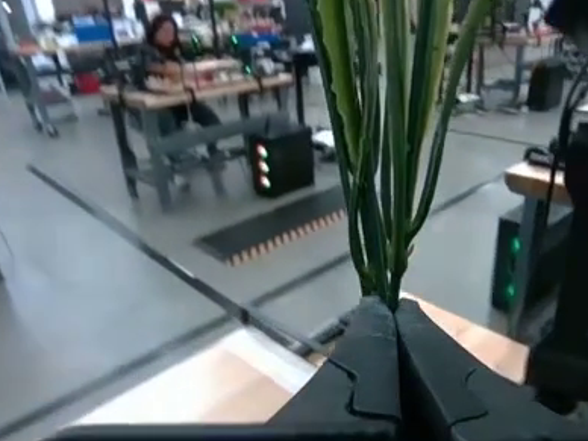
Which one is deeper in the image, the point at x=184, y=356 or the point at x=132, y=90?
The point at x=132, y=90
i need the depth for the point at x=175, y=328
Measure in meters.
2.42 metres
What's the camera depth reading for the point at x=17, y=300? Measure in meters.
2.78 metres
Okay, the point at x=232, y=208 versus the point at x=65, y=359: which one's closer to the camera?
The point at x=65, y=359
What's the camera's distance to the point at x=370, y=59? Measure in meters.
0.10 metres
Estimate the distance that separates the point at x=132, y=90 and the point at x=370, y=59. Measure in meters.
3.70 metres
